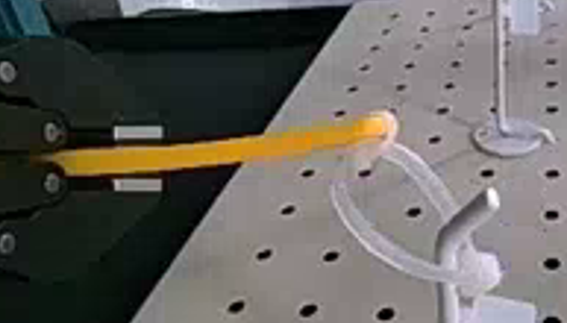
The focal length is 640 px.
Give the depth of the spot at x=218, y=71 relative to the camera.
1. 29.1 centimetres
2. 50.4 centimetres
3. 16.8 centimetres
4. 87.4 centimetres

2. 50.4 centimetres

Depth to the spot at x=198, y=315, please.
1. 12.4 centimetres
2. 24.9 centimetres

2. 24.9 centimetres

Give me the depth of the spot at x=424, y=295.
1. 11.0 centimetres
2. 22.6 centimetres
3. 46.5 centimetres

2. 22.6 centimetres

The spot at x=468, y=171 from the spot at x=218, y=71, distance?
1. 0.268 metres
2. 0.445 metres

1. 0.268 metres

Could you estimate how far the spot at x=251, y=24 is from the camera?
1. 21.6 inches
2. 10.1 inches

1. 21.6 inches

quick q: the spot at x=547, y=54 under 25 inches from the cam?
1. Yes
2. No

1. Yes

